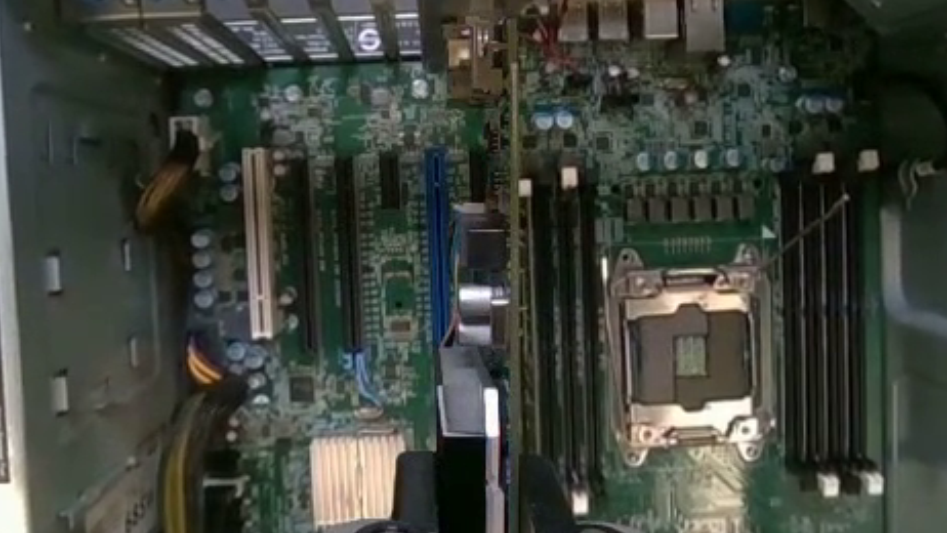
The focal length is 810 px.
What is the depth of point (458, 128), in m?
0.370
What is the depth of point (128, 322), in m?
0.316
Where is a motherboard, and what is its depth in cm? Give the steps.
Position in the image: (691, 283)
Edge pixels: (187, 304), (875, 290)
Size in pixels = √((875 − 187)² + (304 − 290)²) = 688 px
Real size ≈ 31.9 cm
Depth = focal length × real size / size in pixels = 810 × 31.9 / 688 = 37.6 cm
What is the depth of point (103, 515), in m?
0.289
